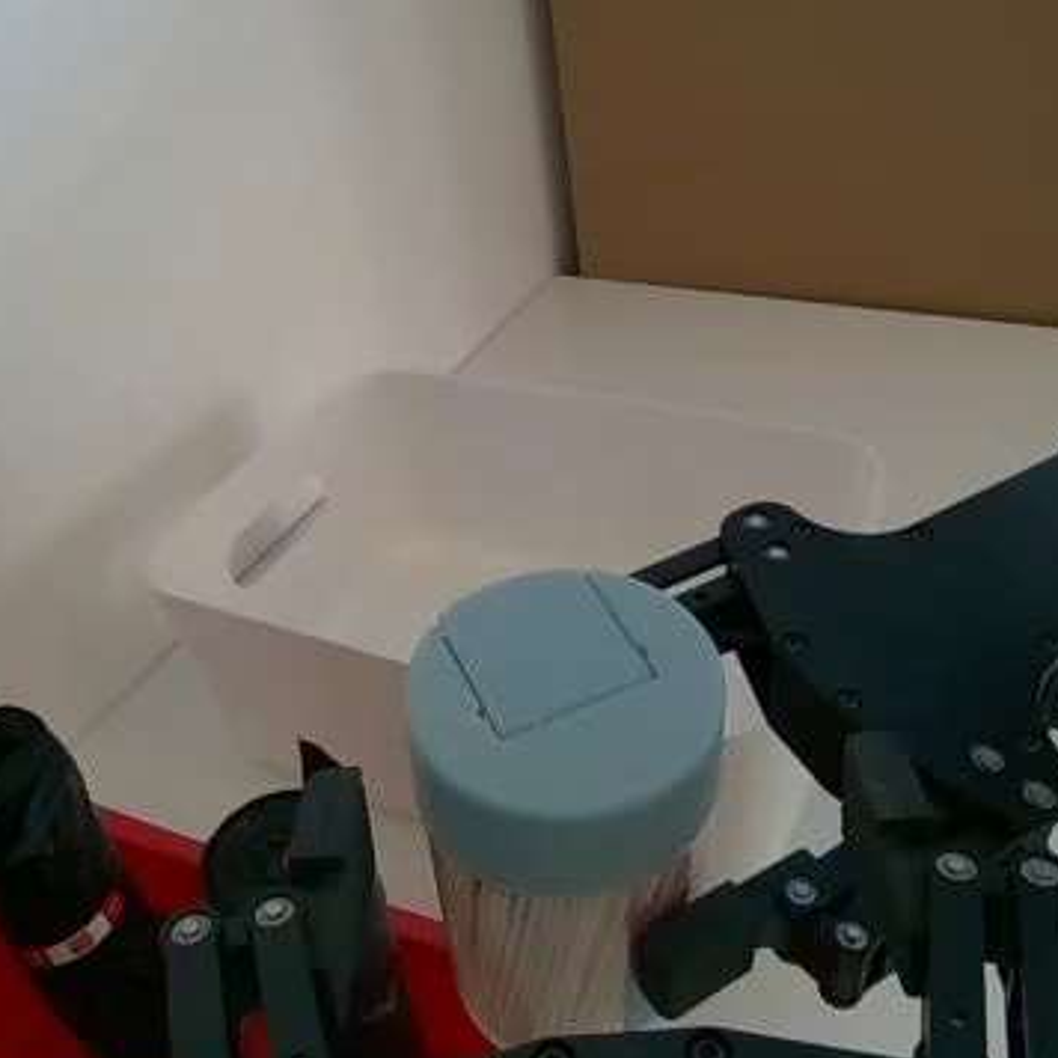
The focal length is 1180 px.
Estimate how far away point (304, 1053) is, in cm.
14.5
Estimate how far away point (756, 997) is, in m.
0.434
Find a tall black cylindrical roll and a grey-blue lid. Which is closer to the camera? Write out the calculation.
Tall black cylindrical roll: pixel (1, 800), depth ≈ 34.9 cm
Grey-blue lid: pixel (569, 687), depth ≈ 17.6 cm
Depths: 17.6 < 34.9
Answer: grey-blue lid
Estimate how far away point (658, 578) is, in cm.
24.6
